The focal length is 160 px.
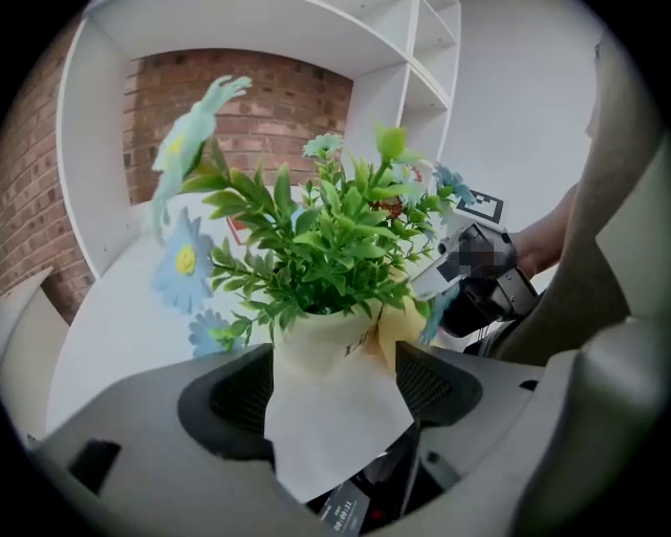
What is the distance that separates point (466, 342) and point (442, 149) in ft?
2.286

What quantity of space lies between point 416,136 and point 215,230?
788mm

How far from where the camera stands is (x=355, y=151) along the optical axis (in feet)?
1.512

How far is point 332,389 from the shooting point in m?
0.122

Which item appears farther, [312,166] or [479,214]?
[312,166]

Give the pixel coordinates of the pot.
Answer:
(316,341)

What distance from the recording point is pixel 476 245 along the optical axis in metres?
0.136

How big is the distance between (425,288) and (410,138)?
0.719m

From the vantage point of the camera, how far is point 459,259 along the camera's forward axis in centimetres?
13.9

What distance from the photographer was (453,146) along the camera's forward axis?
18.35 inches

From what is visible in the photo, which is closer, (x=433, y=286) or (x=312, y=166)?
(x=433, y=286)

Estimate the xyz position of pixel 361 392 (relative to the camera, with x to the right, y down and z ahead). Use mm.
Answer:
(22, 116, 123)

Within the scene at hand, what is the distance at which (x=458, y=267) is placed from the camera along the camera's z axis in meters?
0.136

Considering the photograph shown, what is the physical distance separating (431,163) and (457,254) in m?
0.578

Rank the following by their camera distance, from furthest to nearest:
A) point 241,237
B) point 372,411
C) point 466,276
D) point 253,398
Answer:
point 241,237 → point 466,276 → point 372,411 → point 253,398

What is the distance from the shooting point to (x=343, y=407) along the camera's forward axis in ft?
0.362

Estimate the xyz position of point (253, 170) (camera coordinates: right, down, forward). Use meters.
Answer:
(-0.289, -0.334, 0.461)

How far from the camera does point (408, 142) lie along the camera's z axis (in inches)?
21.34
